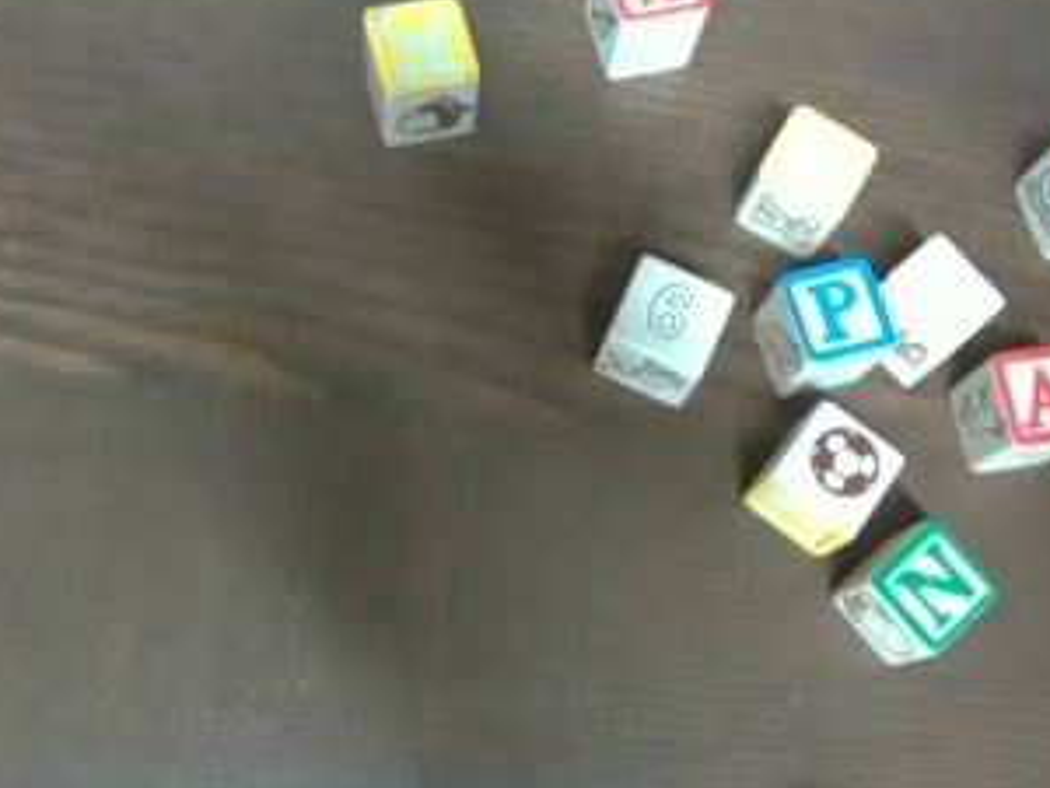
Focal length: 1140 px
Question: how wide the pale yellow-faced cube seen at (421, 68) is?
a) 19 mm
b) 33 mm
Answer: b

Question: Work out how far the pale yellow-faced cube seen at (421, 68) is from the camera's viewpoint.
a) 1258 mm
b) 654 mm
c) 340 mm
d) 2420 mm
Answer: c

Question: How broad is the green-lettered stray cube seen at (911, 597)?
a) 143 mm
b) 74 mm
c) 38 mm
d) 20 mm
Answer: c

